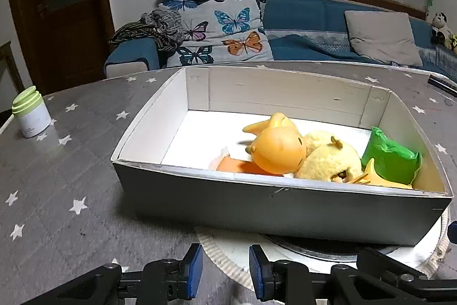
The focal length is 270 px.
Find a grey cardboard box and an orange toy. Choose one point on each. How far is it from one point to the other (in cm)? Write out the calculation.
Grey cardboard box: pixel (285, 206), depth ~ 18.8 cm
Orange toy: pixel (277, 150), depth ~ 20.7 cm
Difference in the image plane ~ 4.3 cm
Depth difference = 20.7 - 18.8 = 1.9 cm
Distance = sqrt(difference in the image plane**2 + depth difference**2) = sqrt(4.3**2 + 1.9**2) = 4.7 cm
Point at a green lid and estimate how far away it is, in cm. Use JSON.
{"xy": [29, 98], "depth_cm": 33.5}
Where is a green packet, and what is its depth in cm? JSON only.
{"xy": [396, 163], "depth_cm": 22.6}
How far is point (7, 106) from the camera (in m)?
1.751
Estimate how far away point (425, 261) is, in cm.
18.9
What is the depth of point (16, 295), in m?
0.177
